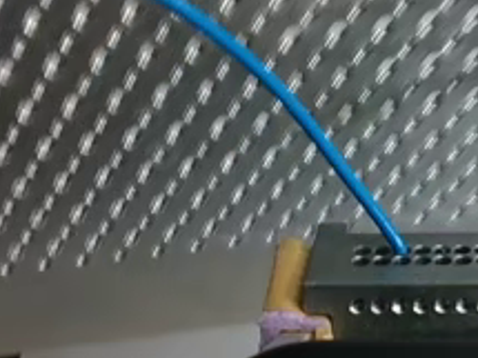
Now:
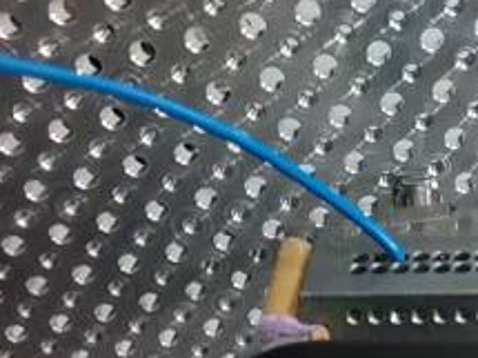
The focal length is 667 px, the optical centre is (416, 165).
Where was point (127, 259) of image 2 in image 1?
[334, 75]
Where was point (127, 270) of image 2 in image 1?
[333, 85]
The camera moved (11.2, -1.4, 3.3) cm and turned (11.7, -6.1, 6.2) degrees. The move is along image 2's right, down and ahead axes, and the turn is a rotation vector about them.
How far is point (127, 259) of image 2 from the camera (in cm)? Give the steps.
Match in image 1: (334, 75)
Lens distortion: small
Corrected for the turn = (334, 75) rotated by (-11.7, 6.1, -6.2) degrees = (404, 217)
Disparity in x = 404 - 127 = 277 px
Pixels from centre = 404 - 416 = -12 px
Depth = (focal length * move right - pixels from centre * move ahead) / disparity = (667 * 11.2 - (-12) * 3.3) / 277 = (7470.4 - (-39.6)) / 277 = 7510 / 277 = 27.1 cm
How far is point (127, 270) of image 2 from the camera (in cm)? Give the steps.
Match in image 1: (333, 85)
Lens distortion: small
Corrected for the turn = (333, 85) rotated by (-11.7, 6.1, -6.2) degrees = (404, 227)
Disparity in x = 404 - 127 = 277 px
Pixels from centre = 404 - 416 = -12 px
Depth = (focal length * move right - pixels from centre * move ahead) / disparity = (667 * 11.2 - (-12) * 3.3) / 277 = (7470.4 - (-39.6)) / 277 = 7510 / 277 = 27.1 cm
